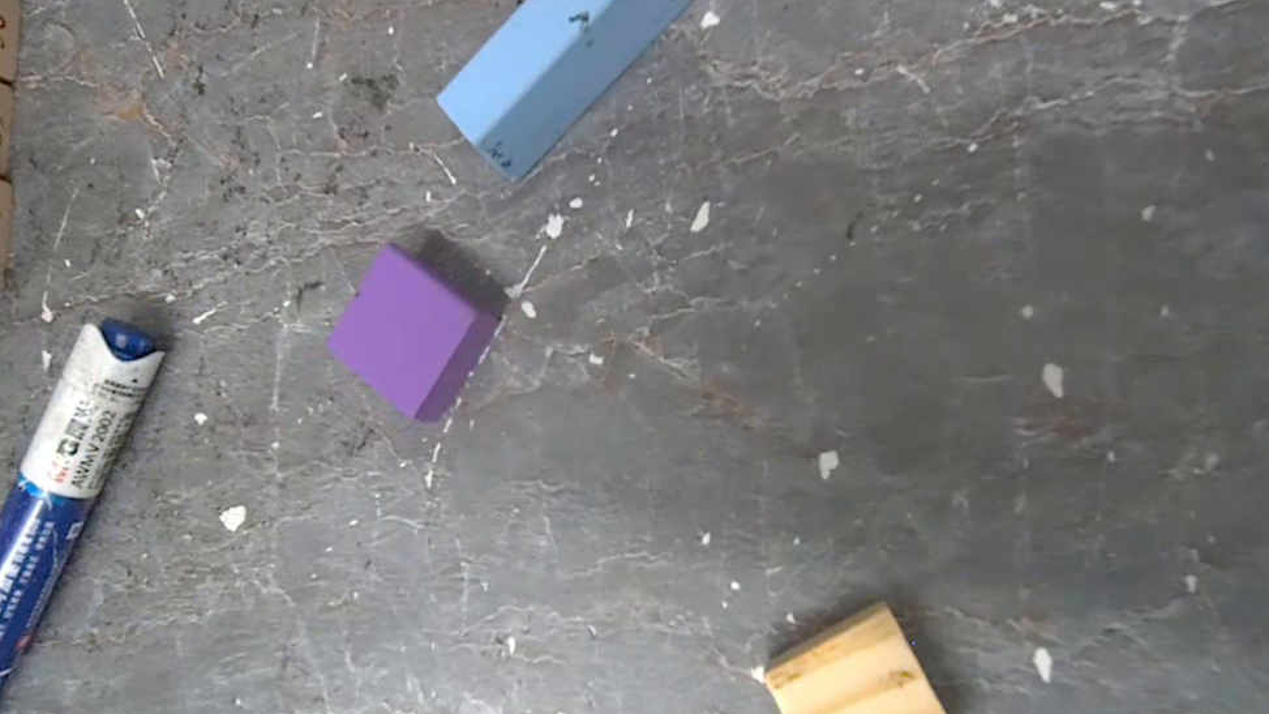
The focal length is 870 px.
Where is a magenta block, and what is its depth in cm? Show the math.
Position in the image: (411, 338)
Edge pixels: (354, 299), (467, 375)
Size in the image = √((467 − 354)² + (375 − 299)²) = 136 px
True size ≈ 3.2 cm
Distance = focal length × true size / size in the image = 870 × 3.2 / 136 = 20.5 cm
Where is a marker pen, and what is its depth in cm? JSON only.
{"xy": [115, 359], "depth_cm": 22.6}
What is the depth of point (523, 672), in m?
0.212
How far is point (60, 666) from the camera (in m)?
0.244
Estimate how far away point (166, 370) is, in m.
0.242
